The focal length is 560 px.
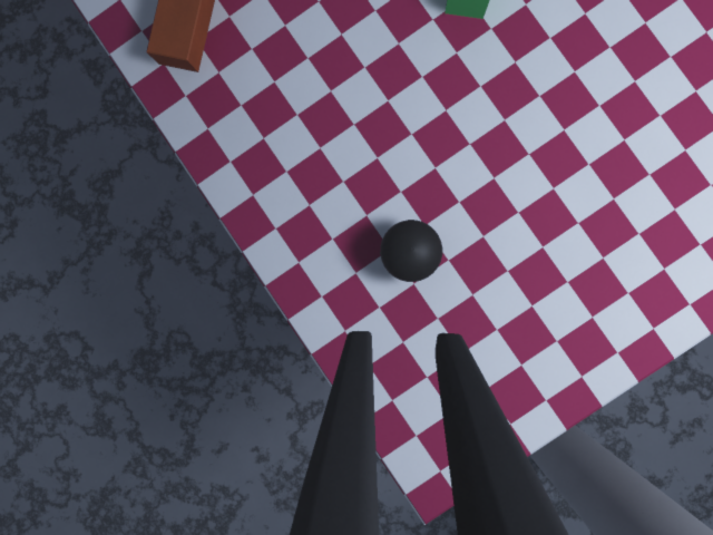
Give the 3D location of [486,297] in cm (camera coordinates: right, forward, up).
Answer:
(9.3, 39.9, -2.1)

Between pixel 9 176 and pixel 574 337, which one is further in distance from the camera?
pixel 9 176

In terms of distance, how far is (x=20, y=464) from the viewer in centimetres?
110.8

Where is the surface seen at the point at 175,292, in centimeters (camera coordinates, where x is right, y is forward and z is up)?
(-35.8, 109.8, -5.0)

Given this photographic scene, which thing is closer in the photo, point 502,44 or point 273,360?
point 502,44

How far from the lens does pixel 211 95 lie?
41.4 centimetres

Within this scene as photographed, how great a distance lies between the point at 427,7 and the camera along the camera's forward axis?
1.334ft

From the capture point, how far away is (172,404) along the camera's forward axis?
1.09m

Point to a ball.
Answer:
(411, 251)

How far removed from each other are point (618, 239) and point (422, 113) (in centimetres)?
16.6

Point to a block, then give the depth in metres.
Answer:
(179, 32), 0.393 metres

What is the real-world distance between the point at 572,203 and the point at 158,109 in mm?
311

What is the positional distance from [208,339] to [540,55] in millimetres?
862

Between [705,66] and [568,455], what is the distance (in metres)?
0.54

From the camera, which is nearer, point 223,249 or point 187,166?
point 187,166

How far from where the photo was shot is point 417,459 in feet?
1.31

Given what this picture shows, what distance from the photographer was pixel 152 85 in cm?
41.7

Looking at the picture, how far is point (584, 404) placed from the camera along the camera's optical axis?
0.39 m

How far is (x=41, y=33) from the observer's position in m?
1.13
